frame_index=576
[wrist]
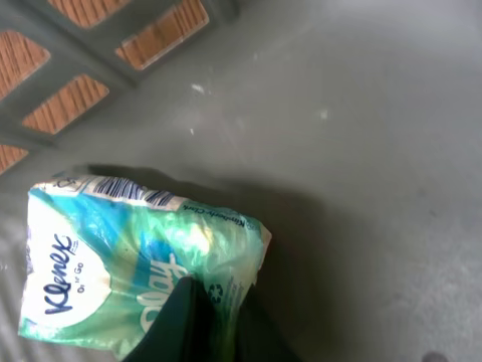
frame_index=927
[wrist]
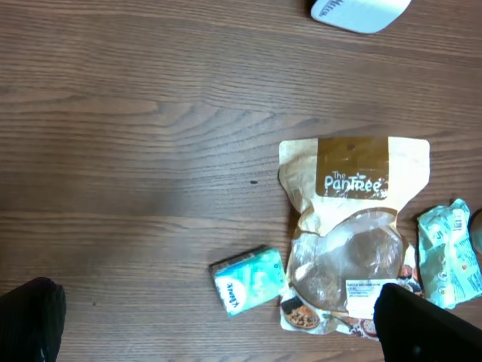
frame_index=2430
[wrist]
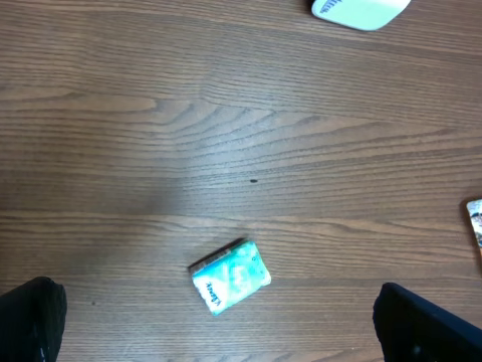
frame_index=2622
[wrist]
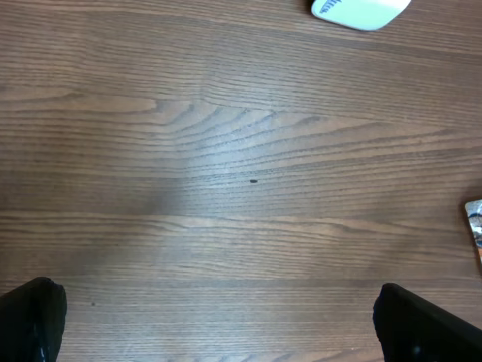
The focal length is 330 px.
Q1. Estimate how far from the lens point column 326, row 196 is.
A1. Roughly 396 mm.

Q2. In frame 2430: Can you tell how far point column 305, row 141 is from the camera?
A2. Close to 385 mm.

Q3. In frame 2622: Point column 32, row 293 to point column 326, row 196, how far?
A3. ~352 mm

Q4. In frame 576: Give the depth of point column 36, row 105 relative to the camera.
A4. It's 87 mm away.

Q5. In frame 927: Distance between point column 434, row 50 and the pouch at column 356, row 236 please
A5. Best guess: 261 mm.

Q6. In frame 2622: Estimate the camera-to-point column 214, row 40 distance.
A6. Depth: 352 mm.

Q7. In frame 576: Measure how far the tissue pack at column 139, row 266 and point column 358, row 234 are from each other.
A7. Roughly 66 mm.

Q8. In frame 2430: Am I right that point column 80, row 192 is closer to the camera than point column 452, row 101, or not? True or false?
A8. True

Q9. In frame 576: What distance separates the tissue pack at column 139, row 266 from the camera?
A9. 93 mm from the camera.

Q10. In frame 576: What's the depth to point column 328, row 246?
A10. Looks like 103 mm.

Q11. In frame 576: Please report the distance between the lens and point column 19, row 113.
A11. It's roughly 86 mm from the lens.

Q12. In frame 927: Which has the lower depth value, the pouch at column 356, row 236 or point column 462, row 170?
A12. Should be the pouch at column 356, row 236.

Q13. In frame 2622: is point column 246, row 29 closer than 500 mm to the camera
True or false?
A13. True

